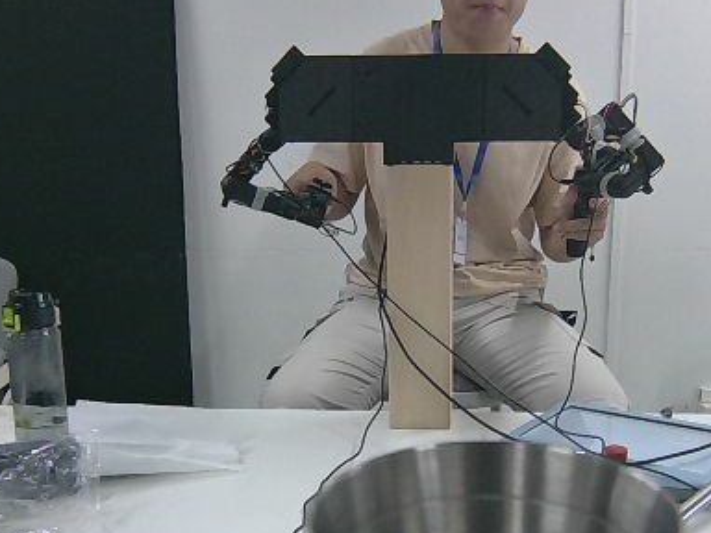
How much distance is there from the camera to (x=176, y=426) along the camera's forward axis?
3.876 ft

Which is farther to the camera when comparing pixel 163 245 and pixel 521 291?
pixel 163 245

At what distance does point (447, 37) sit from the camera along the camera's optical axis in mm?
1717

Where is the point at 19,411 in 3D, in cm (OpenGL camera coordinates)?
(-44.6, -19.5, -116.9)

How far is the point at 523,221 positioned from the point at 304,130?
60.4 cm

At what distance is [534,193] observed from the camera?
1646mm

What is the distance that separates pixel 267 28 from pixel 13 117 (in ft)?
2.410

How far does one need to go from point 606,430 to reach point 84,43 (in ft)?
6.078

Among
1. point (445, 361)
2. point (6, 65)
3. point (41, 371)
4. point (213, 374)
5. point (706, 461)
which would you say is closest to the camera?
point (706, 461)

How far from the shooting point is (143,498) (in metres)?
1.056

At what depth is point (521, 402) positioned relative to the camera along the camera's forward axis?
150.7 cm

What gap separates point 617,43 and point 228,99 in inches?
43.51

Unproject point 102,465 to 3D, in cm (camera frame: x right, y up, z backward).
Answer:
(-31.7, -25.1, -109.0)

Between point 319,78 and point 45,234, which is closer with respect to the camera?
point 319,78

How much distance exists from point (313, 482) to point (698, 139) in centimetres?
182.3

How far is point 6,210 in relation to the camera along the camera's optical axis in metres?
2.500

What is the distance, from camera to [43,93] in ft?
8.045

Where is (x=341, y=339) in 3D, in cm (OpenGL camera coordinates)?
(-2.5, -13.3, -156.7)

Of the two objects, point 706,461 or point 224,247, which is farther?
point 224,247

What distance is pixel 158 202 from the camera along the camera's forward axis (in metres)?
2.474

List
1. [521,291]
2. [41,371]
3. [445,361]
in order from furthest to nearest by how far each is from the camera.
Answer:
[521,291] > [445,361] > [41,371]

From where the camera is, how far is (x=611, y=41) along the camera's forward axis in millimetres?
2423

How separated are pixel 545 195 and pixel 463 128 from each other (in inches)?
18.29
